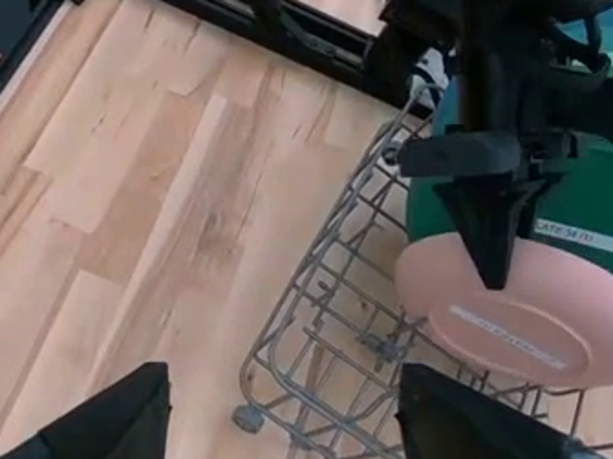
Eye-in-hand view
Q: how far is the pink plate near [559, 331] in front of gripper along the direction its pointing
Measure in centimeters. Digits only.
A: 26.5
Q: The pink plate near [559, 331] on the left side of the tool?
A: No.
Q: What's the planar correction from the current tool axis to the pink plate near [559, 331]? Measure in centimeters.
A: 21.0 right, 11.7 down
